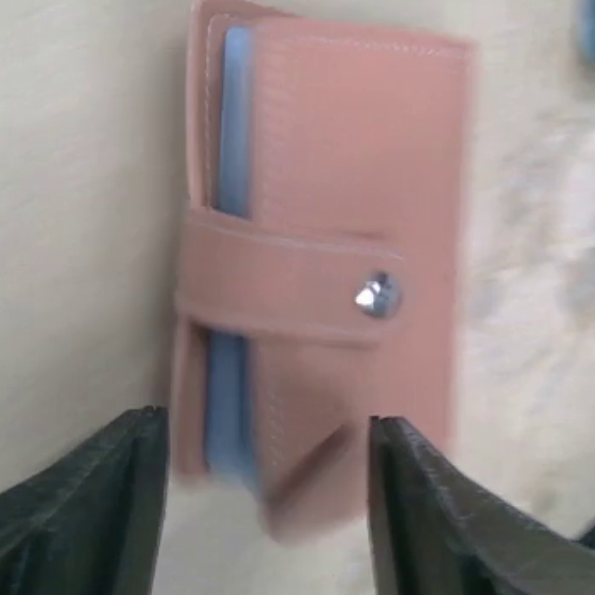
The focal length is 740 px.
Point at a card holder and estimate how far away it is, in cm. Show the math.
Position in the image: (316, 263)
Edges: (303, 534), (331, 23)
Apparent size = √((331 − 303)² + (534 − 23)²) = 512 px
Actual size ≈ 10.4 cm
Depth = focal length × actual size / apparent size = 740 × 10.4 / 512 = 15.0 cm
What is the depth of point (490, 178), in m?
0.211
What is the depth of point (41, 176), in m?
0.152
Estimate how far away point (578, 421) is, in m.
0.250
